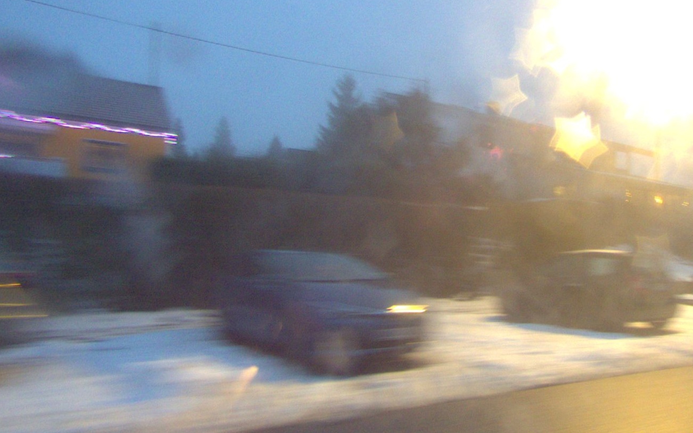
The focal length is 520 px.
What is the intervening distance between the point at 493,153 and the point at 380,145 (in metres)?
15.6

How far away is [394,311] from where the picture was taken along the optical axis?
5.94 meters

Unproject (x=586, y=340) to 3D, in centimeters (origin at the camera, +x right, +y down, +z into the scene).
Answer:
(356, 177, 737)

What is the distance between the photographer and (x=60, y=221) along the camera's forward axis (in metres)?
9.38

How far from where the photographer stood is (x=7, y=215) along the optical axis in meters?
9.34

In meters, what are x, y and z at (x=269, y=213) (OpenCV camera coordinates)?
(-1.58, -0.05, 11.17)

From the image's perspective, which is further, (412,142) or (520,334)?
(412,142)

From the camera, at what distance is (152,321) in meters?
9.41

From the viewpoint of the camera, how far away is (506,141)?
107 feet

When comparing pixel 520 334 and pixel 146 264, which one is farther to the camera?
pixel 146 264

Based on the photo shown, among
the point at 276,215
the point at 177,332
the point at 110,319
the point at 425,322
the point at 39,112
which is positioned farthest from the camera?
the point at 39,112

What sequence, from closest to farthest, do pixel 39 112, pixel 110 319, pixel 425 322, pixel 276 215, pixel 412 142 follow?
1. pixel 425 322
2. pixel 110 319
3. pixel 276 215
4. pixel 412 142
5. pixel 39 112

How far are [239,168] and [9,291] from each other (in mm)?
6712

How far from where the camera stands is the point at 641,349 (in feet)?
22.1

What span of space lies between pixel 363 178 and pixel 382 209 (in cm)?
132

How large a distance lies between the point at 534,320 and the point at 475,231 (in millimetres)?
3761

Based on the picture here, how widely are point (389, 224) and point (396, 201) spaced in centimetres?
56

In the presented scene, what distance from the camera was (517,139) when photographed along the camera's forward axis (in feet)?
108

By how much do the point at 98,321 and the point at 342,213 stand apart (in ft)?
17.0

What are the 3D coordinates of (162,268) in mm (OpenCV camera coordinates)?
(-3378, 939, 10045)

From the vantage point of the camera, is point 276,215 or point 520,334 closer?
point 520,334

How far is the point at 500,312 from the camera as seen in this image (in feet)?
38.1

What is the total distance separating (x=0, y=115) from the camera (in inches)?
863
